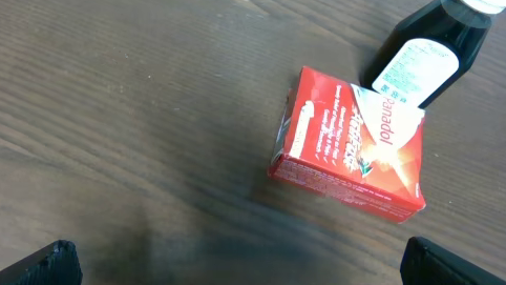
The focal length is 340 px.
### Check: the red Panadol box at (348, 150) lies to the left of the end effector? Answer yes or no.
no

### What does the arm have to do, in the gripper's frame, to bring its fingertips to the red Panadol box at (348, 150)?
67 millimeters to the right; 21 millimeters down; 101 millimeters forward

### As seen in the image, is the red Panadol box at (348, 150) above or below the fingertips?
above

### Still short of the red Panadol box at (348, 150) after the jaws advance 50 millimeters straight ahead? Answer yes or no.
yes

